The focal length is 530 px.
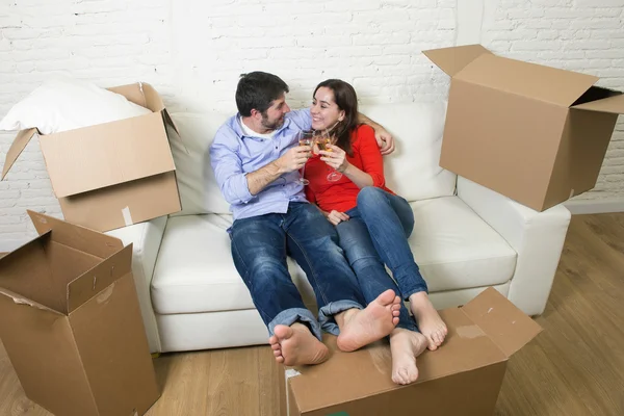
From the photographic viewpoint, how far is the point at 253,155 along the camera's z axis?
1.98 meters

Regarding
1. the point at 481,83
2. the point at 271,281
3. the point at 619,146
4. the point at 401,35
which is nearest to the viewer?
the point at 271,281

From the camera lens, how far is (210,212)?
222 cm

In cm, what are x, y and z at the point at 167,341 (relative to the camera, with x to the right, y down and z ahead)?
(-53, 49, 193)

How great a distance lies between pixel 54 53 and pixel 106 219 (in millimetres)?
876

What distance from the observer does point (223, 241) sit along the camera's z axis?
2.02 meters

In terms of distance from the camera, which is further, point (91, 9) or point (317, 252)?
point (91, 9)

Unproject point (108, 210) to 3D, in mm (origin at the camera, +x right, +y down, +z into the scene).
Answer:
(-689, 9, 1788)

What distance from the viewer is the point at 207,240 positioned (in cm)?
202

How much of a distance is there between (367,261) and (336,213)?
0.28 metres

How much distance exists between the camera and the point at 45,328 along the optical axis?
1.48 meters

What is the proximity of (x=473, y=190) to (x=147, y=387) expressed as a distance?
1.49 m

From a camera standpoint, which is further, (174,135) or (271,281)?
(174,135)

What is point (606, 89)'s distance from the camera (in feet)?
6.18

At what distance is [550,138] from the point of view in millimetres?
1815

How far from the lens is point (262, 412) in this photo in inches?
69.4

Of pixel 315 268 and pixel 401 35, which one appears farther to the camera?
pixel 401 35

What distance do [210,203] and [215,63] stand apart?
62cm

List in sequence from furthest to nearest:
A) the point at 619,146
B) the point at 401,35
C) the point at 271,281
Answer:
the point at 619,146 → the point at 401,35 → the point at 271,281

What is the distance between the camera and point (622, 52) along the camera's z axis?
104 inches

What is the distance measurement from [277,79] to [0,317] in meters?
1.19

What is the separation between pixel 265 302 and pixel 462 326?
1.95ft

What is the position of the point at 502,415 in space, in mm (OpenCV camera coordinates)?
(637, 693, 1763)
